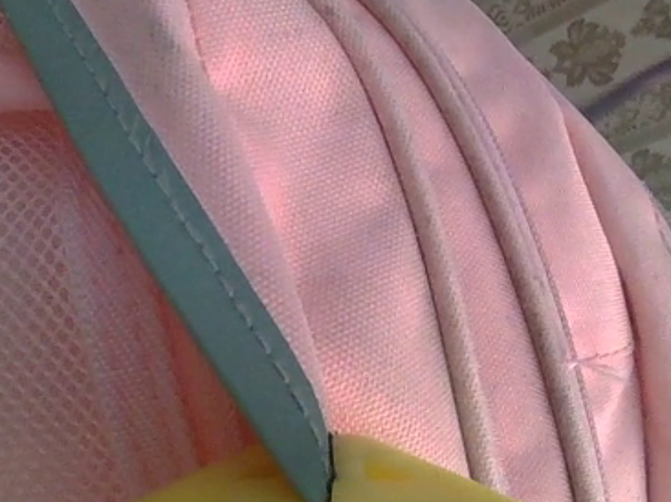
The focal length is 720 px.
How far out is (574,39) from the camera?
0.687 meters

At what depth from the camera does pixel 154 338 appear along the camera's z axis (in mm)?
82

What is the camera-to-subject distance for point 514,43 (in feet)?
2.358

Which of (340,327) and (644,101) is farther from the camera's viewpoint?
(644,101)

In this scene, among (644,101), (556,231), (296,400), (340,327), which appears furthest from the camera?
(644,101)

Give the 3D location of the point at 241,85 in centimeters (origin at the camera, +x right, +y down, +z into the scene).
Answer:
(-1.2, -2.2, 9.1)

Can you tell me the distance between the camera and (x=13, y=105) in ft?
0.249

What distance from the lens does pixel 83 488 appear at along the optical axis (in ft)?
0.273

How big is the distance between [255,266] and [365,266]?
2.0 cm

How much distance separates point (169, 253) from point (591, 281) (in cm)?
8.2

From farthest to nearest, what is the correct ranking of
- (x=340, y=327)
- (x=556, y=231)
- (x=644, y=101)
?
(x=644, y=101) → (x=556, y=231) → (x=340, y=327)

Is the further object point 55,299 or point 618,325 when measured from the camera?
point 618,325

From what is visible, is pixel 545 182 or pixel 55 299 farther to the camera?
pixel 545 182

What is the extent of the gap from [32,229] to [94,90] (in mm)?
18

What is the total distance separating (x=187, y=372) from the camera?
82 millimetres

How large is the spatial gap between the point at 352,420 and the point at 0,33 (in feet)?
0.204

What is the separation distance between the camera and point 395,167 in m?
0.104

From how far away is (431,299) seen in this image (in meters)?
0.102

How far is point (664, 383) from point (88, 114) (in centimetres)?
11.3

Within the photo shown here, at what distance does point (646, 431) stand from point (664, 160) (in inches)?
24.60

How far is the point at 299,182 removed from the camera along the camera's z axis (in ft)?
0.311

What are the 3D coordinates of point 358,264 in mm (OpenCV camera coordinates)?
(3, 2, 97)

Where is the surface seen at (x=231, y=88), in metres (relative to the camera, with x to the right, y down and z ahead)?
(-0.013, -0.021, 0.090)
